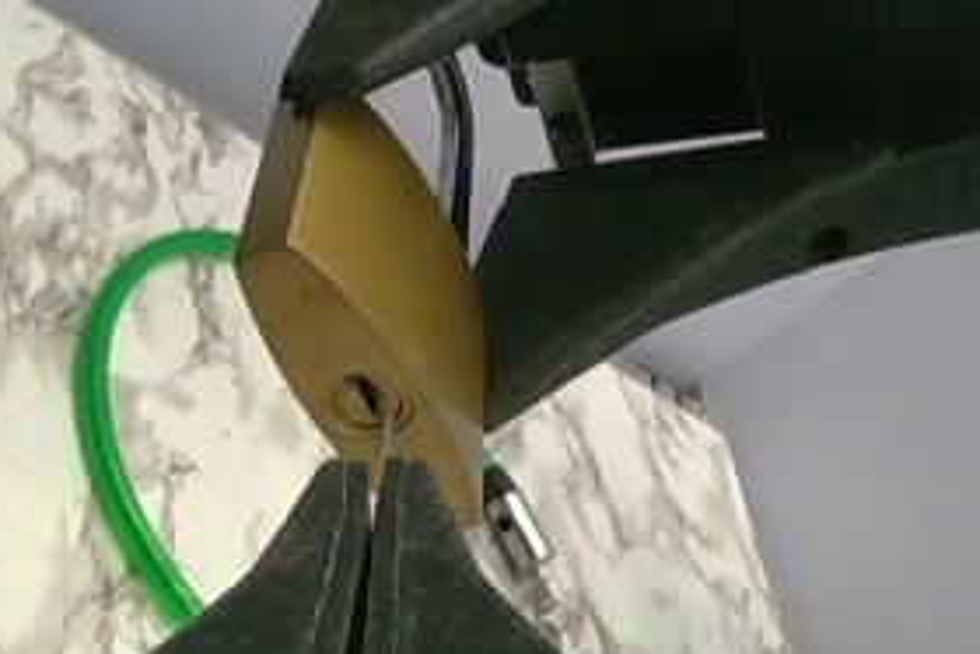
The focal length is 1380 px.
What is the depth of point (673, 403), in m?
1.03
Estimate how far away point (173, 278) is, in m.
0.66
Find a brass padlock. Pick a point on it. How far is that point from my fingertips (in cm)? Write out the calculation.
Where the fingertips would meet: at (379, 497), depth ~ 14.9 cm
Brass padlock: at (351, 271), depth ~ 17.8 cm
Ahead = object depth - fingertip depth = 17.8 - 14.9 = 2.9 cm
Right of the fingertips ~ -0.5 cm
Down from the fingertips ~ -2.5 cm
Straight-line distance = sqrt(ahead**2 + right**2 + down**2) = sqrt(2.9**2 + (-0.5)**2 + (-2.5)**2) = 3.9 cm
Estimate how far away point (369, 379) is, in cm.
18.3
